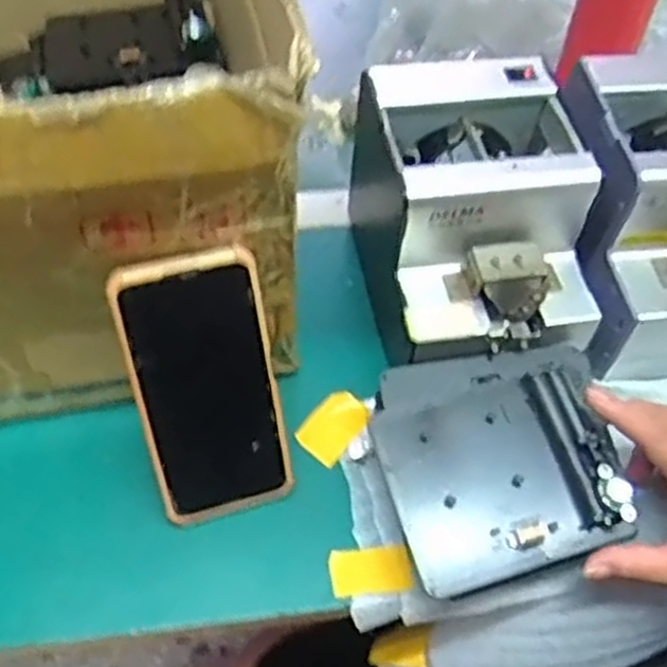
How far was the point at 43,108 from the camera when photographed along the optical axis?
0.347m

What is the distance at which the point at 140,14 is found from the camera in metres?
0.697

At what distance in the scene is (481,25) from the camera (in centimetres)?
67.7

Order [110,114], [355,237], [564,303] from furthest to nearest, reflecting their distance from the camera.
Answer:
[355,237] → [564,303] → [110,114]

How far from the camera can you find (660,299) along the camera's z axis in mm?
502

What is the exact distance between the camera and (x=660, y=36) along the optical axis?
0.756 meters

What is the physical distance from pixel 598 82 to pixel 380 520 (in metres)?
0.320

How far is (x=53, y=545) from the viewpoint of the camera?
481 millimetres

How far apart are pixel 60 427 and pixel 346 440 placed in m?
0.186

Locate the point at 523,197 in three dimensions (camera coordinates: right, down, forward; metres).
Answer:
(0.115, -0.082, 0.478)

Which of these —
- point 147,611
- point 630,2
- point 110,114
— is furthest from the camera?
point 630,2

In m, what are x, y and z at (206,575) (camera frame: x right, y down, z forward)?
(-0.075, 0.143, 0.468)

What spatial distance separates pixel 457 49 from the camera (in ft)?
2.323

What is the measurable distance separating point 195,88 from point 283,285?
0.481 feet

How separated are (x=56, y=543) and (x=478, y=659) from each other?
0.884 ft

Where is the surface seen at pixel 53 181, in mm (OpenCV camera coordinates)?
(-130, -70, 370)

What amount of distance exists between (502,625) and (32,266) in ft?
1.140

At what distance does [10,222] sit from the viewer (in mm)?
383

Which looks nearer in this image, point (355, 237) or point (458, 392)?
point (458, 392)

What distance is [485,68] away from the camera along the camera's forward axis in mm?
529

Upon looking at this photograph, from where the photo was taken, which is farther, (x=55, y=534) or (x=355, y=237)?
(x=355, y=237)

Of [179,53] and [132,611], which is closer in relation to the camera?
[132,611]

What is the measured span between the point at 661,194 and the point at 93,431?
1.280ft
